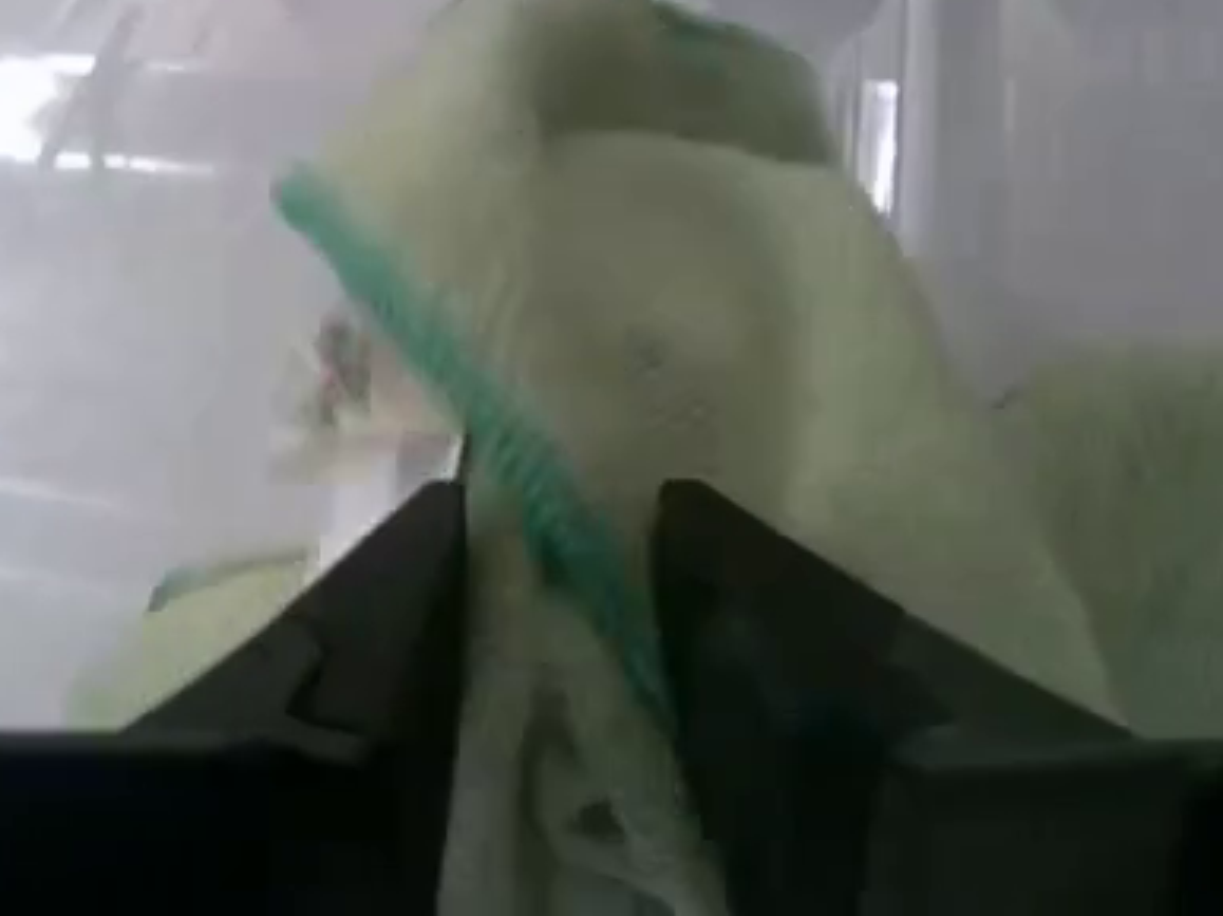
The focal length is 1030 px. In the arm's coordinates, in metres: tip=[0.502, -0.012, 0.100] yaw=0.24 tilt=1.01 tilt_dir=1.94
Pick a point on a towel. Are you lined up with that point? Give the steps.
Towel: at (663, 378)
Going straight down, the gripper lands at: (575, 533)
Offset right in the image: about 0.011 m
Offset up in the image: about 0.017 m
Image right, in the arm's axes = (cos(yaw), sin(yaw)) = (cos(0.24), sin(0.24)) = (0.971, 0.238)
Image up, in the arm's axes = (-sin(yaw), cos(yaw)) = (-0.238, 0.971)
Move = offset right * image right + offset up * image up = 0.011 * (0.971, 0.238) + 0.017 * (-0.238, 0.971) = (0.007, 0.019) m
Goal = tip + move = (0.502, -0.012) + (0.007, 0.019) = (0.509, 0.007) m
Distance to move = sqrt(0.007^2 + 0.019^2) = 0.02025 m
Lined up (within 0.02 m)? 0.02025 >= 0.02, so no
